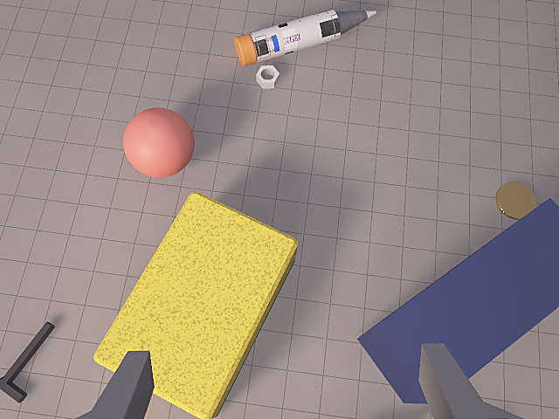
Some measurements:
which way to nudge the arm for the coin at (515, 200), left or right right
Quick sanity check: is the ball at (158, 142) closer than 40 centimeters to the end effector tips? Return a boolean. true
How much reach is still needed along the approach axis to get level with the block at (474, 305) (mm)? 100 millimeters
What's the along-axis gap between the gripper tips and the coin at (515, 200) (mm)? 190 millimeters
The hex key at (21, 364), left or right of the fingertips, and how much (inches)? left: 5.3 inches
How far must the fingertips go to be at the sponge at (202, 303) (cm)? 13.6 centimeters
